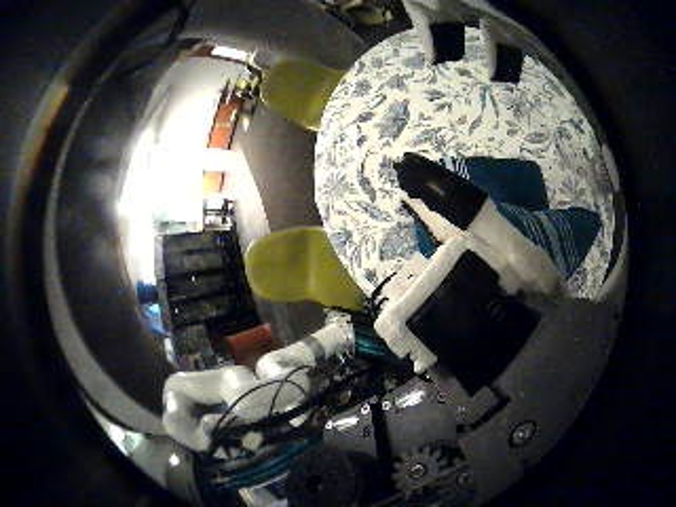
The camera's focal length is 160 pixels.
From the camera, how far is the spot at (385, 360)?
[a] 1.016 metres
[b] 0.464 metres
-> [b] 0.464 metres
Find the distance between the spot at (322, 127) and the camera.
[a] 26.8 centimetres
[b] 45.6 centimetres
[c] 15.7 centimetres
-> [b] 45.6 centimetres
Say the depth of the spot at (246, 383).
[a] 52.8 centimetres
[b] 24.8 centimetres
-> [b] 24.8 centimetres
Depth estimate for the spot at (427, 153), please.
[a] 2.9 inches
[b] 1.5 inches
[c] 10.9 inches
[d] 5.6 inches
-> [c] 10.9 inches
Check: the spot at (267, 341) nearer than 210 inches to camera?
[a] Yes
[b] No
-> [a] Yes
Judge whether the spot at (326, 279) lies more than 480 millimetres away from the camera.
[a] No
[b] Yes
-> [b] Yes
